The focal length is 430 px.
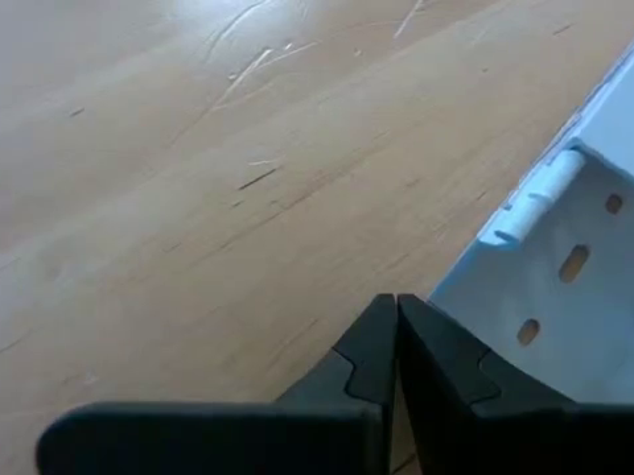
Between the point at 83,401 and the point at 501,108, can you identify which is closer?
the point at 83,401

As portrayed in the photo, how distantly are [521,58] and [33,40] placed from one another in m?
0.15

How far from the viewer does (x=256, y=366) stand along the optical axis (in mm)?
101

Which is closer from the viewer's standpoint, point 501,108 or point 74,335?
point 74,335

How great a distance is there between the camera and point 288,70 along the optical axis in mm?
133

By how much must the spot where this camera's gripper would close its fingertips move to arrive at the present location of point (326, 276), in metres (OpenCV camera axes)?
(-0.017, -0.010, 0.001)

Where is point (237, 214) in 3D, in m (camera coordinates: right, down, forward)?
(-0.021, -0.006, 0.115)

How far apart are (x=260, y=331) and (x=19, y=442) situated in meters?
0.06

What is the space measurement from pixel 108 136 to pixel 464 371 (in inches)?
4.41

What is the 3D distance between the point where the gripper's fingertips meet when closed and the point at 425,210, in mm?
30

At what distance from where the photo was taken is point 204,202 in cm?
11.7

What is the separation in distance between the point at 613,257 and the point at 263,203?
0.10 m

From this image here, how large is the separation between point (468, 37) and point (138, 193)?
4.46 inches

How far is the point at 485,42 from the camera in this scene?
0.14m

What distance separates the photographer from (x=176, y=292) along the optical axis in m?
0.11

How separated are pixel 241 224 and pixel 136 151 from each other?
37 millimetres

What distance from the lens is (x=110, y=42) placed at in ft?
0.45

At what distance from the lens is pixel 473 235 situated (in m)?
0.11

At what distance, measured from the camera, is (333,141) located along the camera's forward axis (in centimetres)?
12.3

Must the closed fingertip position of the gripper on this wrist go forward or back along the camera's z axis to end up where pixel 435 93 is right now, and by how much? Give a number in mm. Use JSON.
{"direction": "forward", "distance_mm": 21}

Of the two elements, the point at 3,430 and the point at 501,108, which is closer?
the point at 3,430

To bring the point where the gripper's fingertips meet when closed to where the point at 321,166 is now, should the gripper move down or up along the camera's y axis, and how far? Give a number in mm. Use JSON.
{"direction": "up", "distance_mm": 40}

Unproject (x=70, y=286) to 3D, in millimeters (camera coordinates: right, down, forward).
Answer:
(-60, 12, 109)

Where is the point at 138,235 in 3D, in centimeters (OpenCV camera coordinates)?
(-4.6, 0.0, 11.3)

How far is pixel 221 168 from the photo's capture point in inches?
4.74
